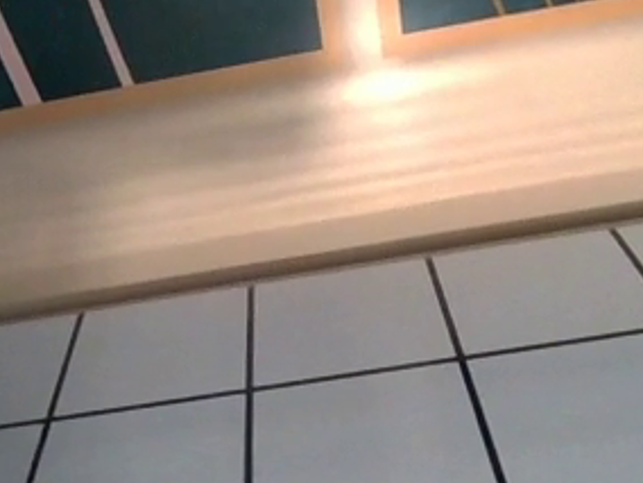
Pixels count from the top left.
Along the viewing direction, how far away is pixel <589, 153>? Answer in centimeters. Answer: approx. 52.7 centimeters
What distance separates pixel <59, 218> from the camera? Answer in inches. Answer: approx. 20.6 inches
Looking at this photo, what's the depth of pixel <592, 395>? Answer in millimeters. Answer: approx. 384 millimeters
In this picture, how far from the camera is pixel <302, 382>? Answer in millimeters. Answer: approx. 421 millimeters
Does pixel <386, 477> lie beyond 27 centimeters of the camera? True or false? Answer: true
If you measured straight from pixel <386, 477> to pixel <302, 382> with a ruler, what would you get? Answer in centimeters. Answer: approx. 7.9 centimeters
